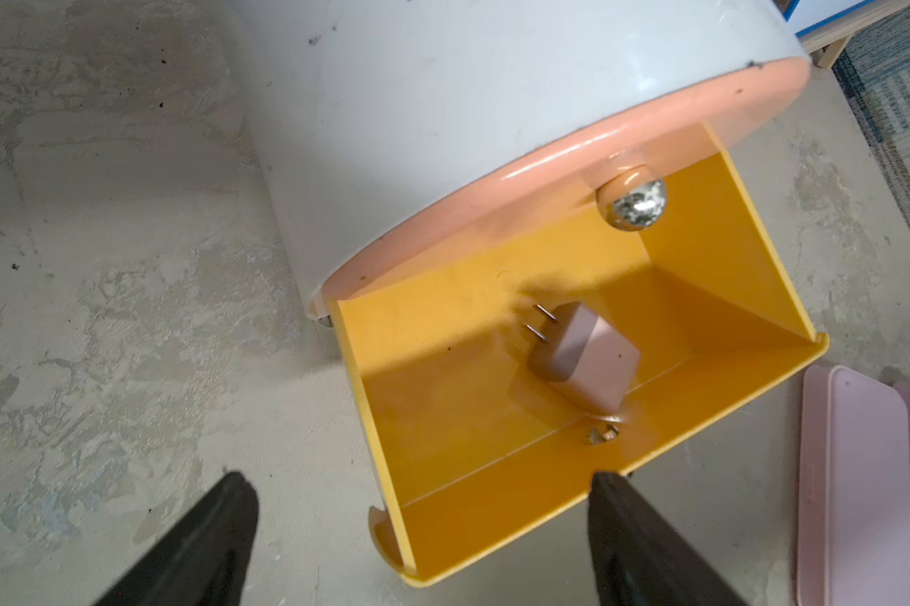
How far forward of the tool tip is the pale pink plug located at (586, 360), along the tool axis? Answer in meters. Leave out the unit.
0.124

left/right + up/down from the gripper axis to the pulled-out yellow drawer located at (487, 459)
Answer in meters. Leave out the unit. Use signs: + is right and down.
[0.032, 0.110]

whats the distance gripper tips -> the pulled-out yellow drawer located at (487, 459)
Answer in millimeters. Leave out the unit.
150

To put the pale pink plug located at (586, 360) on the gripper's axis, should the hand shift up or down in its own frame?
down

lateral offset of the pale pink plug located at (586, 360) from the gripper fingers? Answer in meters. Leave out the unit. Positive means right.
0.088

